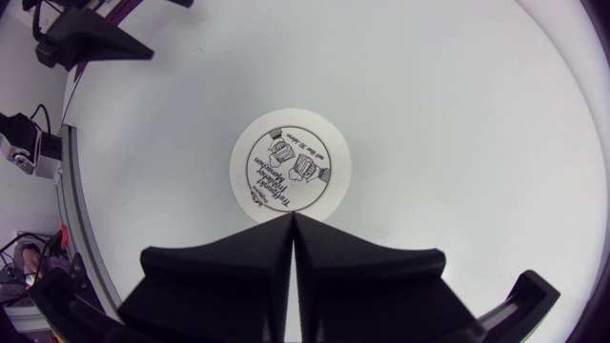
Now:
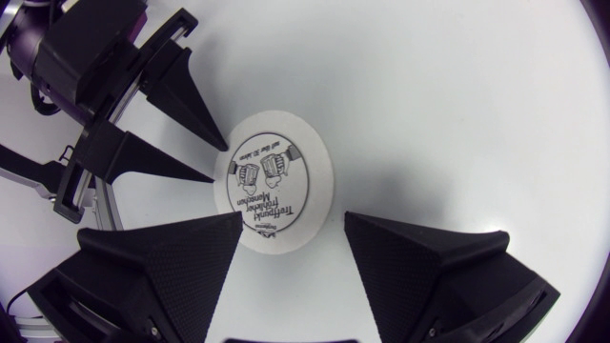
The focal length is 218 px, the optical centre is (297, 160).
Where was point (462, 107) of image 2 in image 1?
[439, 173]
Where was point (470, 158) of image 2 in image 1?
[437, 209]
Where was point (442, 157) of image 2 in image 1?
[418, 206]
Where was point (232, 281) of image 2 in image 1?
hidden
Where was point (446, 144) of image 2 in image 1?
[423, 197]
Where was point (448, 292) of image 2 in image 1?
on the gripper
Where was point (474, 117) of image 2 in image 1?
[446, 181]
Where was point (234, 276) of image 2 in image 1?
hidden
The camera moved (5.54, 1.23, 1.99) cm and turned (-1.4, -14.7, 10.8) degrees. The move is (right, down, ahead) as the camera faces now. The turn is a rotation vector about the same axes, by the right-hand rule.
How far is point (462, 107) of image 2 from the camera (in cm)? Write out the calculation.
In image 1: (439, 173)
Lens distortion: too large to triangulate
Depth ~ 9.5 cm
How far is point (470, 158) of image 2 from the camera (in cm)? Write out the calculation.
In image 1: (437, 209)
Lens distortion: too large to triangulate
Depth ~ 9.2 cm
